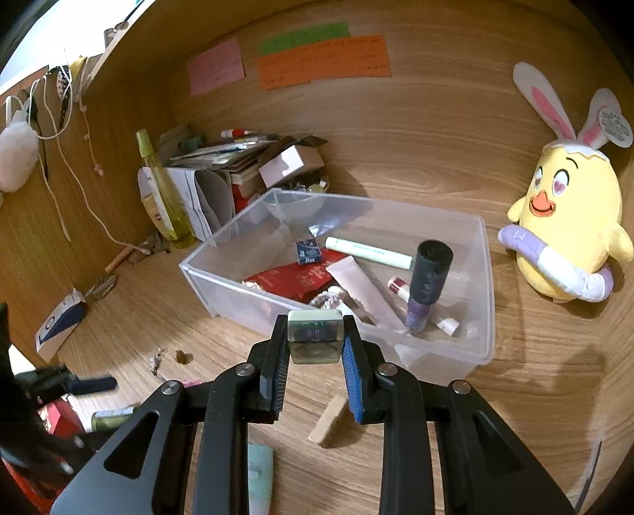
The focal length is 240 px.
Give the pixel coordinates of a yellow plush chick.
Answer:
(567, 234)

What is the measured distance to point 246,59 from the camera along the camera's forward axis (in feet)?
0.96

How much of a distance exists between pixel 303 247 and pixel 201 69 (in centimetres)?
41.5

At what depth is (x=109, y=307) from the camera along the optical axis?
11.71 inches

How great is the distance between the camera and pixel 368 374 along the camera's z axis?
0.08 metres

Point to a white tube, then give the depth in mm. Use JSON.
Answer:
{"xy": [369, 252], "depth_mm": 275}

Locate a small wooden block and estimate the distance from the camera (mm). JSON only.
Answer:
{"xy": [329, 418], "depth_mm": 141}

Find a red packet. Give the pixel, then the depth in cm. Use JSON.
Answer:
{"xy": [293, 279], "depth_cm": 25.8}

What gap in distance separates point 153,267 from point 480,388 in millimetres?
475

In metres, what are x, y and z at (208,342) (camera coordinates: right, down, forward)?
(-0.109, 0.083, 0.232)

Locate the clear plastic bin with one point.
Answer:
(486,277)

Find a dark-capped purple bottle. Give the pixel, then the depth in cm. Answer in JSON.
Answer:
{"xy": [426, 285], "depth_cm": 15.7}

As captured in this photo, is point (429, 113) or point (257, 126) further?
point (257, 126)

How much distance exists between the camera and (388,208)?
247 mm

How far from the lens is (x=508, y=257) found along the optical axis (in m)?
0.25

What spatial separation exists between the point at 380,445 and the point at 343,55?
429mm

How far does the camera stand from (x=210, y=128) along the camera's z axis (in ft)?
1.36

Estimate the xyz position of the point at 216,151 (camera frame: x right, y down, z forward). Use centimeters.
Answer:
(-14.5, -16.8, 32.2)

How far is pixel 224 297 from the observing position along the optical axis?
0.21m

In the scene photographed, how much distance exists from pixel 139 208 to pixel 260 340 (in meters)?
0.42

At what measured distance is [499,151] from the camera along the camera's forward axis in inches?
9.01

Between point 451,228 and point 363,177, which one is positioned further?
point 363,177

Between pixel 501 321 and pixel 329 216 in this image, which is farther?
pixel 329 216
